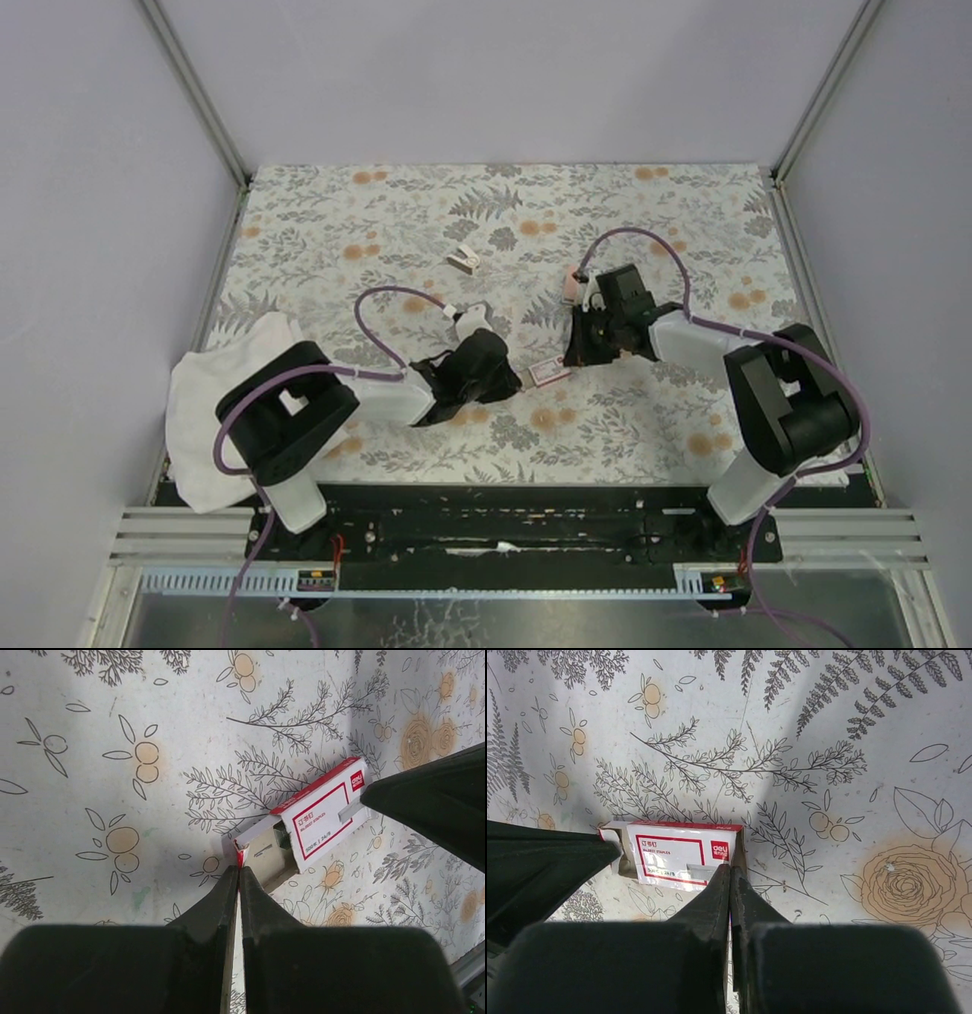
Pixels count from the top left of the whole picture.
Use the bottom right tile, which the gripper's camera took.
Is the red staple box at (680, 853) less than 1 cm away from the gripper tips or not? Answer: nope
